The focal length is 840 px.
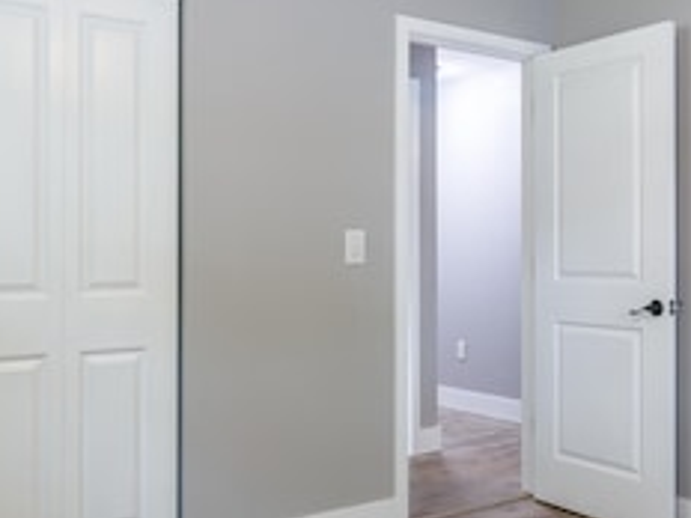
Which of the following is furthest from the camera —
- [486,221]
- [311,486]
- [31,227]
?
[486,221]

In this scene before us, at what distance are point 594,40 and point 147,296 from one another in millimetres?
2236

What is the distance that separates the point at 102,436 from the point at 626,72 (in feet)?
8.03

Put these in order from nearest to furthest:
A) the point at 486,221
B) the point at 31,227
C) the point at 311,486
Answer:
the point at 31,227 < the point at 311,486 < the point at 486,221

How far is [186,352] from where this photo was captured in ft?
9.91

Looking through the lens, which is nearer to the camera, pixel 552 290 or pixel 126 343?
pixel 126 343

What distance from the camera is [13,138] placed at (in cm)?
273

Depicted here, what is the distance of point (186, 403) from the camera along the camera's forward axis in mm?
3020

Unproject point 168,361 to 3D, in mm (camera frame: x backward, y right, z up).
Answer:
(-3009, -602, -357)

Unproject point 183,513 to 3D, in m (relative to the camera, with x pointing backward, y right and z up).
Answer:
(-3.02, -0.55, -0.89)

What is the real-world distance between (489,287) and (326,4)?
10.3 feet

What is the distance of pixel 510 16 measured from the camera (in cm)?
380

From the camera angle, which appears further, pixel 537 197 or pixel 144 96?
pixel 537 197

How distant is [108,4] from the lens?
2.90m

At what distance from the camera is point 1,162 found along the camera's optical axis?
2716mm

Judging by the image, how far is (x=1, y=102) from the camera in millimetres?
2717

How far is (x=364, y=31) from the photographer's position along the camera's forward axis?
3.37 metres

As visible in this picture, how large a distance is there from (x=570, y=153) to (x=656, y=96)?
19.4 inches

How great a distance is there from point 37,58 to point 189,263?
2.70 feet

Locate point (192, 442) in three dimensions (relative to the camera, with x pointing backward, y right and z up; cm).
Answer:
(-303, -52, -64)

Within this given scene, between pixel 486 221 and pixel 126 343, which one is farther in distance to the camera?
pixel 486 221

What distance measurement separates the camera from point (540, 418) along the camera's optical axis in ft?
12.6

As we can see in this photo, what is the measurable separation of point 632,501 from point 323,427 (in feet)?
4.30
